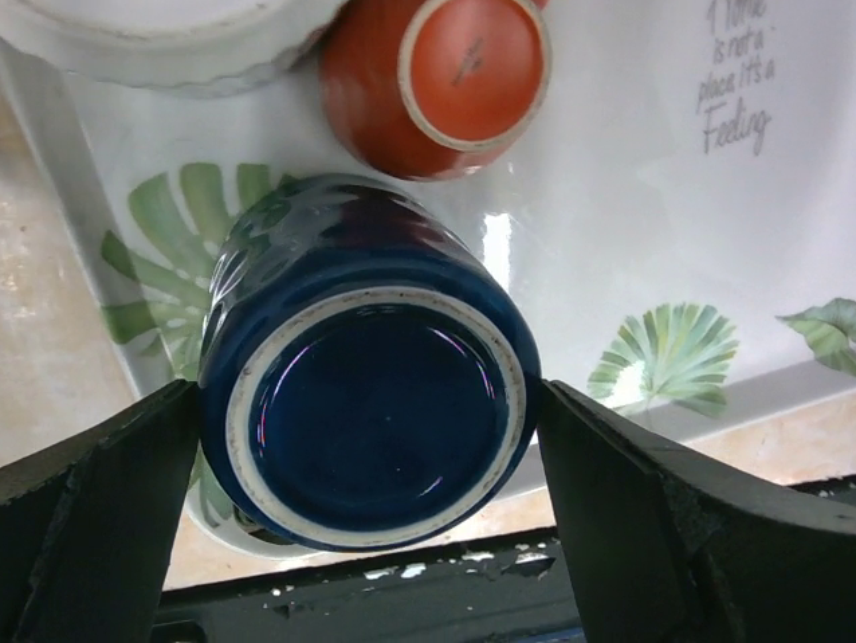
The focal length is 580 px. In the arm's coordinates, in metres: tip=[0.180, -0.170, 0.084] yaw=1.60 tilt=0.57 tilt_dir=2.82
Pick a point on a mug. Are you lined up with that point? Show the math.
Mug: pixel (370, 357)
Spot straight below the gripper: (366, 396)
Error right in the image ≈ -0.003 m
Error up in the image ≈ 0.019 m
Image right, in the arm's axes = (cos(yaw), sin(yaw)) = (cos(1.60), sin(1.60)) = (-0.029, 1.000)
Image up, in the arm's axes = (-sin(yaw), cos(yaw)) = (-1.000, -0.029)
Move = error right × image right + error up × image up = -0.003 × (-0.029, 1.000) + 0.019 × (-1.000, -0.029) = (-0.019, -0.004) m
Goal = tip + move = (0.180, -0.170) + (-0.019, -0.004) = (0.161, -0.174) m
Length of the move = √((-0.019)² + (-0.004)²) = 0.019 m
Lined up (within 0.02 m)? 0.019 < 0.02, so yes
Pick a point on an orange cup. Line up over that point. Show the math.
Orange cup: pixel (434, 71)
Spot straight below the gripper: (366, 396)
Error right in the image ≈ 0.018 m
Error up in the image ≈ 0.077 m
Image right, in the arm's axes = (cos(yaw), sin(yaw)) = (cos(1.60), sin(1.60)) = (-0.029, 1.000)
Image up, in the arm's axes = (-sin(yaw), cos(yaw)) = (-1.000, -0.029)
Move = error right × image right + error up × image up = 0.018 × (-0.029, 1.000) + 0.077 × (-1.000, -0.029) = (-0.078, 0.016) m
Goal = tip + move = (0.180, -0.170) + (-0.078, 0.016) = (0.102, -0.154) m
Length of the move = √((-0.078)² + 0.016²) = 0.080 m
Lined up to begin with (within 0.02 m)? 0.080 ≥ 0.02, so no
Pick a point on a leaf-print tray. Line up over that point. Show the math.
Leaf-print tray: pixel (690, 223)
Spot straight below the gripper: (366, 396)
Error right in the image ≈ 0.143 m
Error up in the image ≈ 0.029 m
Image right, in the arm's axes = (cos(yaw), sin(yaw)) = (cos(1.60), sin(1.60)) = (-0.029, 1.000)
Image up, in the arm's axes = (-sin(yaw), cos(yaw)) = (-1.000, -0.029)
Move = error right × image right + error up × image up = 0.143 × (-0.029, 1.000) + 0.029 × (-1.000, -0.029) = (-0.033, 0.142) m
Goal = tip + move = (0.180, -0.170) + (-0.033, 0.142) = (0.147, -0.028) m
Length of the move = √((-0.033)² + 0.142²) = 0.146 m
Lined up to begin with (within 0.02 m)? 0.146 ≥ 0.02, so no
